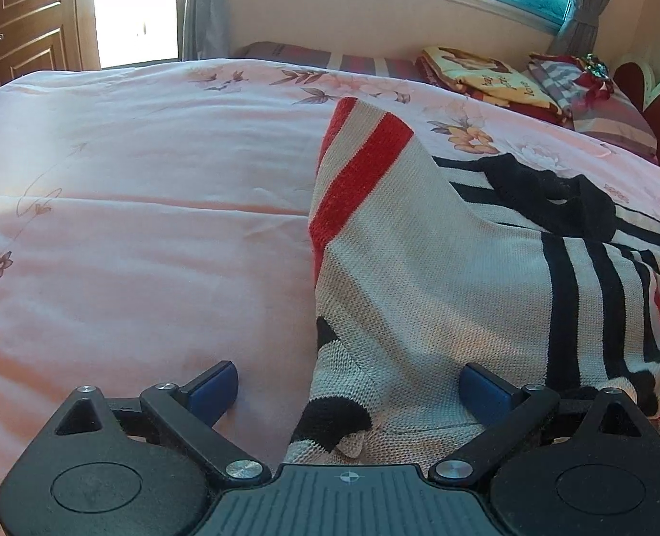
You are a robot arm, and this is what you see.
Let me know the depth of point [138, 377]. (in centimetres) Leave out the unit.
14.1
Which is farther out, point [200, 26] or point [138, 209]?
point [200, 26]
From the camera, how far is point [170, 69] in centimetres? Leave out the unit.
40.1
Give the depth of point [389, 322] relative to the camera. (in centimetres) Leave out the unit.
14.1
If I'm looking through this camera, how far away is point [405, 428] in centimetres? Leave out the unit.
12.3
Is point [242, 28] less than 200 cm from the camera? Return a boolean.
True
